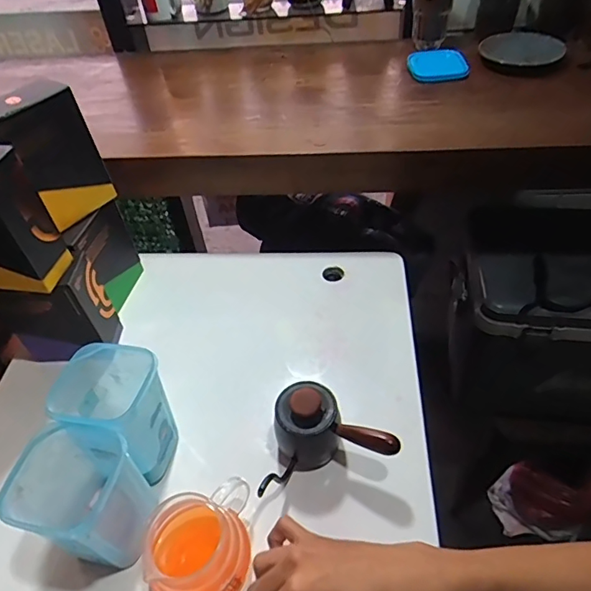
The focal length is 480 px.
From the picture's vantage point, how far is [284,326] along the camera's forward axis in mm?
696

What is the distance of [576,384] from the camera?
0.936 m

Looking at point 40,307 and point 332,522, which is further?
point 40,307

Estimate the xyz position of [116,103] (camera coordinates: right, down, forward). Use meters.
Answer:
(-0.321, -0.345, 0.861)

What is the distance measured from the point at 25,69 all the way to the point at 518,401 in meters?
1.238

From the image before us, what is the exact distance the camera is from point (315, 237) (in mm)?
1042

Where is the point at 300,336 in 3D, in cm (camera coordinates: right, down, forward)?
(0.8, 5.9, 68.9)

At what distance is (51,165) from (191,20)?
584 millimetres

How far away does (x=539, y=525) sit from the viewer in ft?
3.863

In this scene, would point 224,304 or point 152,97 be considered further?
point 152,97

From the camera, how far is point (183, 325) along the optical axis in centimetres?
71.7

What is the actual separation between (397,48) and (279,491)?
82.7cm

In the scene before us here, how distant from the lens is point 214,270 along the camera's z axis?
2.413ft

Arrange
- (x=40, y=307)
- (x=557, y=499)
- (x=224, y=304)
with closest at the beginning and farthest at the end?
1. (x=40, y=307)
2. (x=224, y=304)
3. (x=557, y=499)

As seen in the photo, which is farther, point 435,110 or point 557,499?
point 557,499

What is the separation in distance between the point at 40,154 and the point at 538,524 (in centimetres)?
130.4

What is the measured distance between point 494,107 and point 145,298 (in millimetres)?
609

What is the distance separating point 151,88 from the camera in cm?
95.8

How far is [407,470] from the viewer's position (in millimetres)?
546

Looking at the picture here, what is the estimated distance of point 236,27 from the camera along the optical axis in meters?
1.030

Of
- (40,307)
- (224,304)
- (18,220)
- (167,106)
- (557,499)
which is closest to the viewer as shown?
(18,220)

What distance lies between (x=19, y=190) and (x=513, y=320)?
0.743m

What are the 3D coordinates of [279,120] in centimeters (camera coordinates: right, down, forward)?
(-2.7, -30.3, 83.1)
